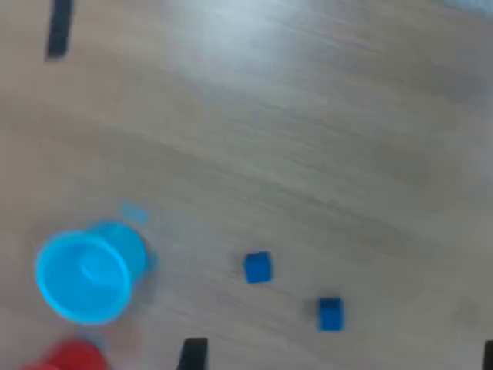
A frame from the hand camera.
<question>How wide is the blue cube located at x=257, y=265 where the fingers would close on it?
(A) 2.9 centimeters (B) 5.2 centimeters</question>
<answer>(A)</answer>
